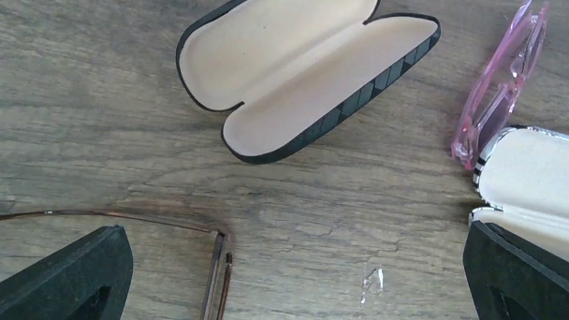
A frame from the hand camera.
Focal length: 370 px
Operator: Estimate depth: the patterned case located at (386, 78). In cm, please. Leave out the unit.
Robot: 21.6
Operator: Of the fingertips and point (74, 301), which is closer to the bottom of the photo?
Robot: point (74, 301)
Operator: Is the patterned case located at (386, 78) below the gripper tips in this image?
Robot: no
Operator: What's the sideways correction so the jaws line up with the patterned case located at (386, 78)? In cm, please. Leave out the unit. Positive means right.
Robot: +5.3
